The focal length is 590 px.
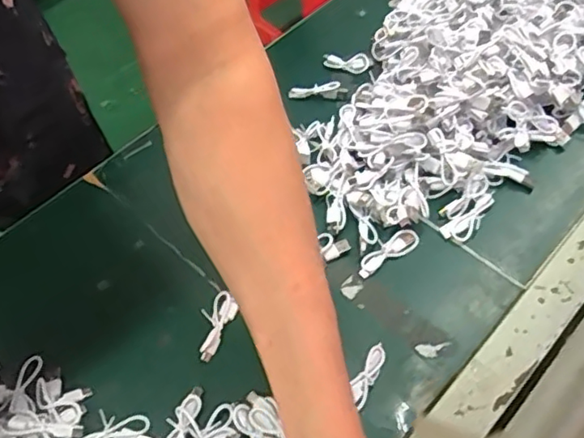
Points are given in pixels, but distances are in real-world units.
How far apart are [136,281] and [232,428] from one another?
0.17 m

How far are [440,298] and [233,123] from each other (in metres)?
0.27

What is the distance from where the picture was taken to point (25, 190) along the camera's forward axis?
64.4cm

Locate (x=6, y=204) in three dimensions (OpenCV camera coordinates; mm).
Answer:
(-308, -16, 637)

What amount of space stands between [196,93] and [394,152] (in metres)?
0.27

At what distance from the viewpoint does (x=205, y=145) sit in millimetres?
345

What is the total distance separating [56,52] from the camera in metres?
0.65

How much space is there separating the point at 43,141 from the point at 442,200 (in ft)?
1.42

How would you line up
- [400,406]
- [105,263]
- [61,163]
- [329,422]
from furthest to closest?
[61,163], [105,263], [400,406], [329,422]

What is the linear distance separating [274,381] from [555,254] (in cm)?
30.9

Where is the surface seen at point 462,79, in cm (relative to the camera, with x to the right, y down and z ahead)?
(16.5, -13.5, 56.3)

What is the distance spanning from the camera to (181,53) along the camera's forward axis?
330 millimetres

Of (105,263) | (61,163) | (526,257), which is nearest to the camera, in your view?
(526,257)

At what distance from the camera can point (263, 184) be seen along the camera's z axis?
0.34 meters

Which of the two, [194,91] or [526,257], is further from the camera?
[526,257]

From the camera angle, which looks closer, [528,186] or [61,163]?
[528,186]

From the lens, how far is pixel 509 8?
64.8 centimetres

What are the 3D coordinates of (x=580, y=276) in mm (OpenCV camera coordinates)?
(250, 49, 521)

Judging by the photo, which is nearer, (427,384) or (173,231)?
(427,384)

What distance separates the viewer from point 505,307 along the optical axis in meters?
0.50

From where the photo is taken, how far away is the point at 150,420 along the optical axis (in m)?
0.47

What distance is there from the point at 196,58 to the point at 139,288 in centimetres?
28.7

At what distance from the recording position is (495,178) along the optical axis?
1.872ft
